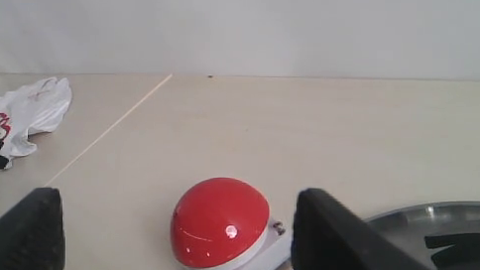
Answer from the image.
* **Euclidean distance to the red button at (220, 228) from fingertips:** 0.279 meters
